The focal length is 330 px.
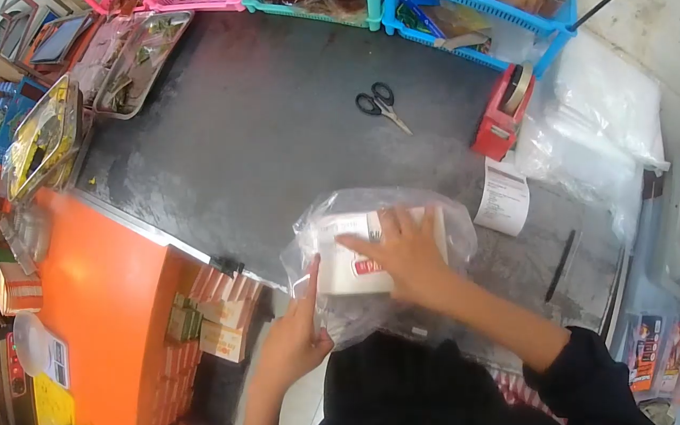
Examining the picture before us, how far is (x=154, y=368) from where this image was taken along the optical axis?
0.563m

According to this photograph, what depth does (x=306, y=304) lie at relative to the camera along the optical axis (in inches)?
13.69

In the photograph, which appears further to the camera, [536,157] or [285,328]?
[536,157]

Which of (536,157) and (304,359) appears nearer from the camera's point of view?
(304,359)

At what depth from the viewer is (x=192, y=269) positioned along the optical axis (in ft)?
2.272

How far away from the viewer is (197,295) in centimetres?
78.3

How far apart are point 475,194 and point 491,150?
7.9 centimetres

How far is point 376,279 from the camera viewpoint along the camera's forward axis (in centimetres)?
42.7

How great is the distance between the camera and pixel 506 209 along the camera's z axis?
460mm

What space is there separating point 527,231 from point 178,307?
40.82 inches

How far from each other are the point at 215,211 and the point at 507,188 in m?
0.493

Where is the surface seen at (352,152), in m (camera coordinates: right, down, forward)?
(0.020, -0.099, 0.540)

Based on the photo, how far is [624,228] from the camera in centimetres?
44.2

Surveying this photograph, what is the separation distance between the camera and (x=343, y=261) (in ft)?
1.433

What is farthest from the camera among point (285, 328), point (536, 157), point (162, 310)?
point (162, 310)

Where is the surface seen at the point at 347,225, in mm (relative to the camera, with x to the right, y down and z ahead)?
(10, 17, 430)

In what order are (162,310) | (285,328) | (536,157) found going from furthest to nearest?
(162,310) > (536,157) > (285,328)

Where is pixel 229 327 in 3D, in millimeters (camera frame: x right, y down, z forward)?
(-392, 390, 1050)

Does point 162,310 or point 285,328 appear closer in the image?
point 285,328

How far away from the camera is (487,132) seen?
0.465 m

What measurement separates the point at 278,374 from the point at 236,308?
2.527ft

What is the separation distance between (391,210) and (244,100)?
1.215 feet

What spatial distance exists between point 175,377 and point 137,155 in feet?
2.578
